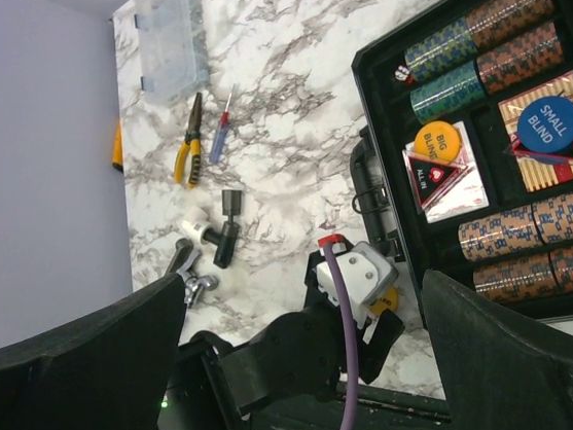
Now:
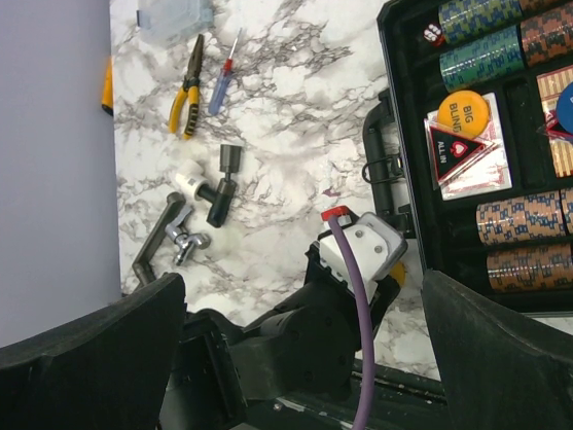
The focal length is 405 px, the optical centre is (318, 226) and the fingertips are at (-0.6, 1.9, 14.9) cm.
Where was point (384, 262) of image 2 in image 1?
[374, 287]
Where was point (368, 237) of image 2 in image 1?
[361, 263]
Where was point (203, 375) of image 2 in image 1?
[200, 391]
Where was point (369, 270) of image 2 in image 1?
[360, 294]
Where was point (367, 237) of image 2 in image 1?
[360, 263]
